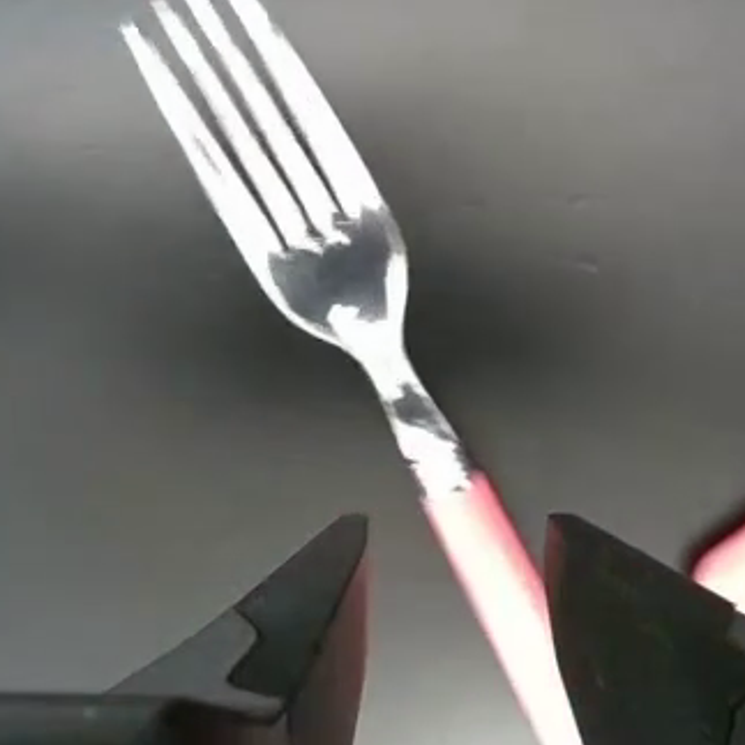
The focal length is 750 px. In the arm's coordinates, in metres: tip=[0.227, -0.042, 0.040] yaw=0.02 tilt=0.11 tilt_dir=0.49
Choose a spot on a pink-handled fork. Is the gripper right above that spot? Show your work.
Pink-handled fork: at (335, 268)
Going straight down, the gripper lands at: (407, 430)
Error right in the image ≈ -0.014 m
Error up in the image ≈ 0.035 m
Image right, in the arm's axes = (cos(yaw), sin(yaw)) = (cos(0.02), sin(0.02)) = (1.000, 0.020)
Image up, in the arm's axes = (-sin(yaw), cos(yaw)) = (-0.020, 1.000)
Move = error right × image right + error up × image up = -0.014 × (1.000, 0.020) + 0.035 × (-0.020, 1.000) = (-0.015, 0.035) m
Goal = tip + move = (0.227, -0.042) + (-0.015, 0.035) = (0.212, -0.007) m
Distance to move = √((-0.015)² + 0.035²) = 0.038 m
Lined up (within 0.02 m)? 0.038 ≥ 0.02, so no
